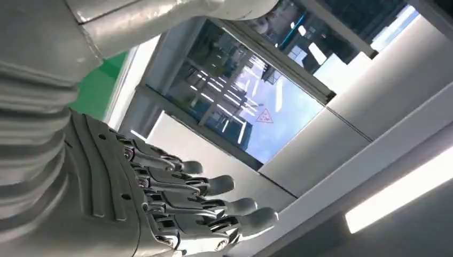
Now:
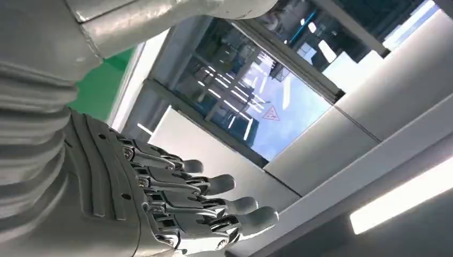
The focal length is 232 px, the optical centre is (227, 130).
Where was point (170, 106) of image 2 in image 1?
[163, 112]
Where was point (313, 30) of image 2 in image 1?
[303, 33]
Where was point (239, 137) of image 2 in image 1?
[233, 141]
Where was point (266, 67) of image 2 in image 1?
[258, 70]
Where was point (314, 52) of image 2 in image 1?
[304, 54]
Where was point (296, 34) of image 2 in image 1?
[287, 37]
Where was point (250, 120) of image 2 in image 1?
[243, 123]
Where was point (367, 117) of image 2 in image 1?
[358, 117]
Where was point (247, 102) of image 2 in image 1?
[240, 105]
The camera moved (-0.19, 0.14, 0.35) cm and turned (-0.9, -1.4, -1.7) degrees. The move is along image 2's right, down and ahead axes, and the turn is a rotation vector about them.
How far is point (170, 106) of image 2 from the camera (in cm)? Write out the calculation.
Match in image 1: (163, 112)
Lens distortion: small
With the camera's turn undone = (163, 112) rotated by (0.9, 1.4, 1.7) degrees = (170, 107)
Parallax in y = 107 - 106 = 1 px, too small to triangulate
Depth: about 309.0 cm
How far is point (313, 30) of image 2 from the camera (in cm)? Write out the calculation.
Match in image 1: (303, 33)
Lens distortion: small
With the camera's turn undone = (303, 33) rotated by (0.9, 1.4, 1.7) degrees = (313, 30)
Parallax in x = 313 - 313 = 0 px, too small to triangulate
Depth: about 239.1 cm
